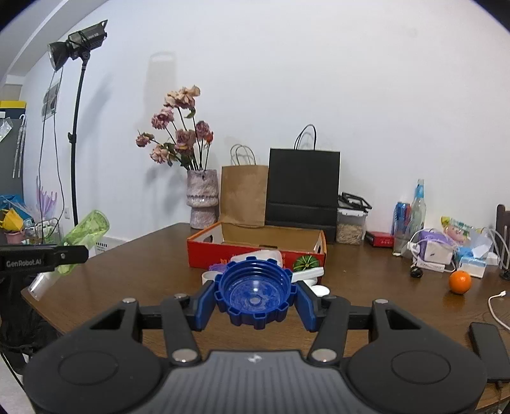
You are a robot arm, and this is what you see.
[request] For the stand near (75, 124) to come late in a sideways sweep across the picture, which side should the sweep start on, right or left?
[reply] Right
[request] Is the right half of the image free of the part of the stand near (75, 124)?
[reply] Yes
